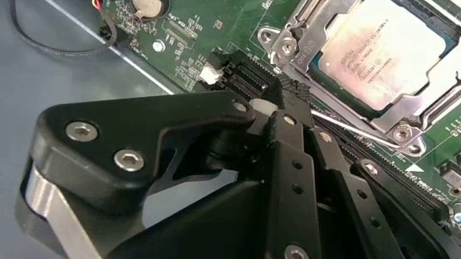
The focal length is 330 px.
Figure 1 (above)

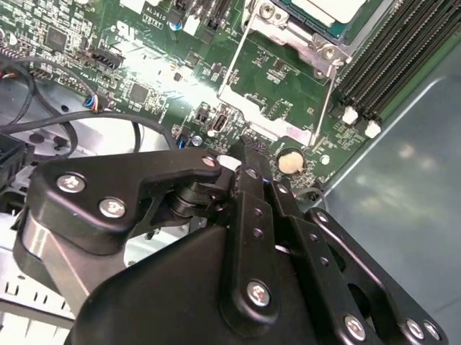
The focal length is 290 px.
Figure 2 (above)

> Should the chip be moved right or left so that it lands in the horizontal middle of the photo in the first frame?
left
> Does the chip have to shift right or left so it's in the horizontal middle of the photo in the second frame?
right
